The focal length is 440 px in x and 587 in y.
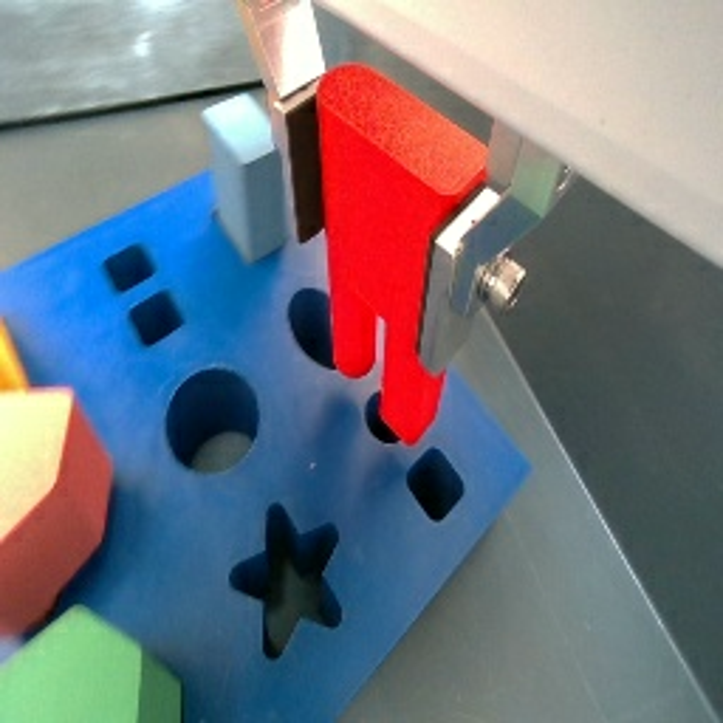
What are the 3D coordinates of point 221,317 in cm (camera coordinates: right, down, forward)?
(-6.9, -1.7, 23.1)

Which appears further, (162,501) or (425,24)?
(162,501)

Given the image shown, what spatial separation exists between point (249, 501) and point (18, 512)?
0.270 feet

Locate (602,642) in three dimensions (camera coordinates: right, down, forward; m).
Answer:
(0.130, 0.110, 0.227)

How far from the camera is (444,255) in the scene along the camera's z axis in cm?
10.5

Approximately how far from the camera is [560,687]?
215mm

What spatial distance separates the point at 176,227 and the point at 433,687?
9.08 inches

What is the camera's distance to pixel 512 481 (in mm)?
208

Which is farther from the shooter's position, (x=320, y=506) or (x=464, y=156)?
(x=320, y=506)

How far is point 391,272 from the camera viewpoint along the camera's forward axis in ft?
0.443

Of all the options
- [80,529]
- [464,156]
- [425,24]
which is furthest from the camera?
[80,529]

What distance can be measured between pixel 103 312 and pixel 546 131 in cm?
22.2

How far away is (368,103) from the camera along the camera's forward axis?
12.3cm

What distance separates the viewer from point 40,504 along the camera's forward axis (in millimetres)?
132

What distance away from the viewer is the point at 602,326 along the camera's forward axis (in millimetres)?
251

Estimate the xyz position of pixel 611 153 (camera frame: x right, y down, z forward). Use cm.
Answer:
(3.8, -2.3, 6.4)

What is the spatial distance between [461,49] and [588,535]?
0.242 meters

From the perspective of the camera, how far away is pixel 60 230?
310 mm

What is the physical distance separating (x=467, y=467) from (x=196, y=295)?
0.507 ft

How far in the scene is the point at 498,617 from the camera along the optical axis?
0.227 m

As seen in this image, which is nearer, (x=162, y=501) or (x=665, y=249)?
(x=162, y=501)

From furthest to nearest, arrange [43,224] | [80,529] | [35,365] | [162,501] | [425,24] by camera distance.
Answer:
[43,224] > [35,365] > [162,501] > [80,529] > [425,24]
